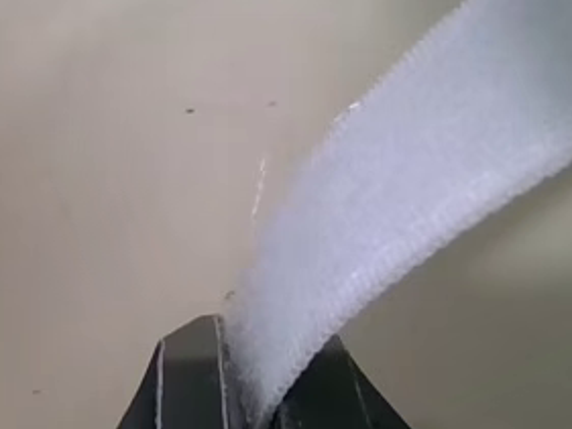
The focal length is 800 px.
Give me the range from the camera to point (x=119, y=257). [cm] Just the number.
14.2

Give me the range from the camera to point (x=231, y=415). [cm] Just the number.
7.2

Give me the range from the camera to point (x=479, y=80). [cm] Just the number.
7.3

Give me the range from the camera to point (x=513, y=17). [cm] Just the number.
7.5

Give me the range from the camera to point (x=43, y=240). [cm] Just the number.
15.1

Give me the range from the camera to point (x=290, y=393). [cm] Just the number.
7.3

